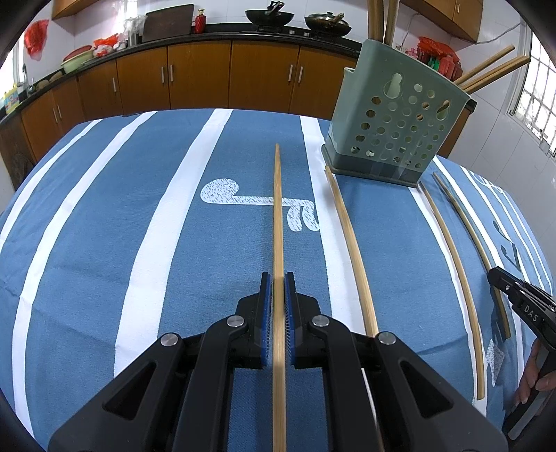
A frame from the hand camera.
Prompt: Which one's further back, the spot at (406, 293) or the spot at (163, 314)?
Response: The spot at (406, 293).

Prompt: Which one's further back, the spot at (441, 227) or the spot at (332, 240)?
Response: The spot at (441, 227).

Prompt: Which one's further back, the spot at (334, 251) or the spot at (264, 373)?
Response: The spot at (334, 251).

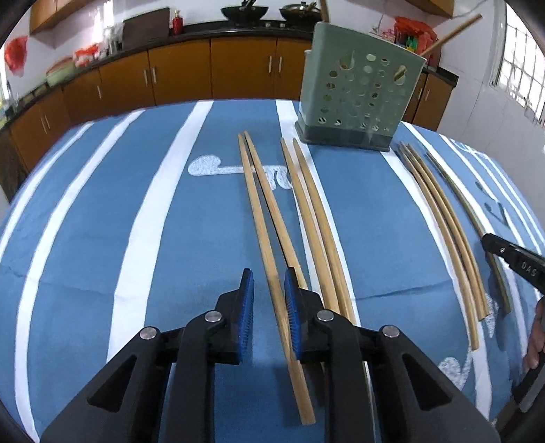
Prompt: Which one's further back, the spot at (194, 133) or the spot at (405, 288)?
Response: The spot at (194, 133).

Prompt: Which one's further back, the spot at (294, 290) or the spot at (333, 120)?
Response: The spot at (333, 120).

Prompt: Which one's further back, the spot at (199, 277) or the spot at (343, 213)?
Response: The spot at (343, 213).

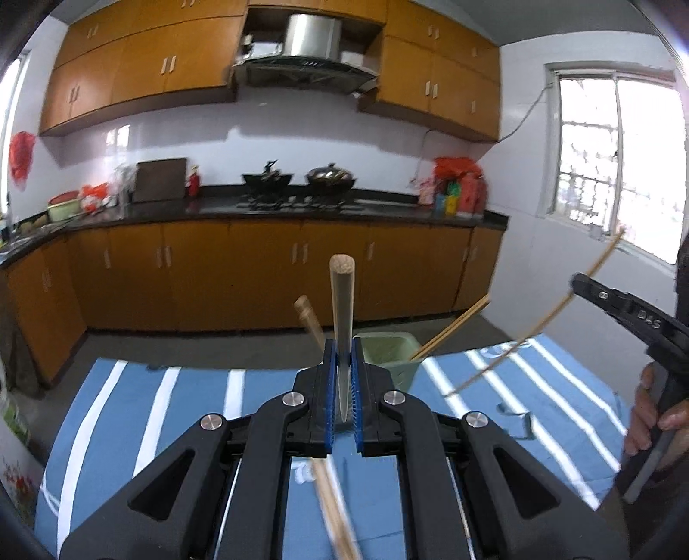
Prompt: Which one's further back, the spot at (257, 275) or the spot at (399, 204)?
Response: The spot at (399, 204).

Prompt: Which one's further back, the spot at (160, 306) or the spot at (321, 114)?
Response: The spot at (321, 114).

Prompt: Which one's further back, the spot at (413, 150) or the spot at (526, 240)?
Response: The spot at (413, 150).

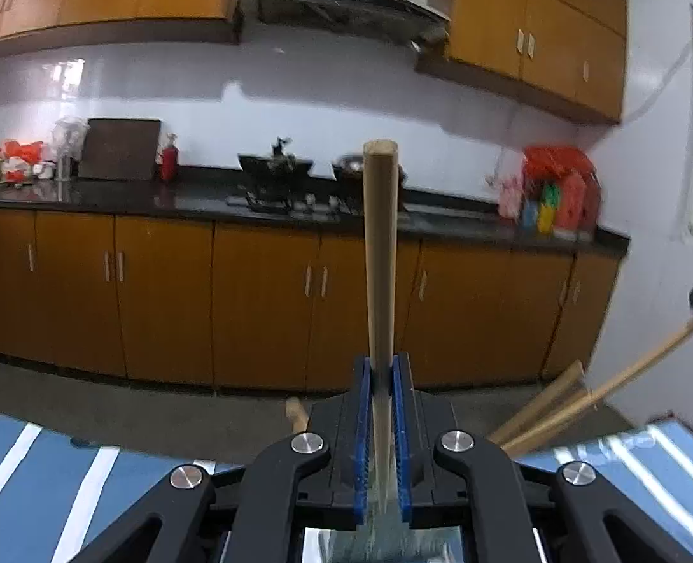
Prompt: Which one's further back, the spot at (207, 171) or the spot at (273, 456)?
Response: The spot at (207, 171).

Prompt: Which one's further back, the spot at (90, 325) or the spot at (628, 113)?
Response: The spot at (628, 113).

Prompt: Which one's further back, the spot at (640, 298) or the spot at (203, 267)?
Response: The spot at (640, 298).

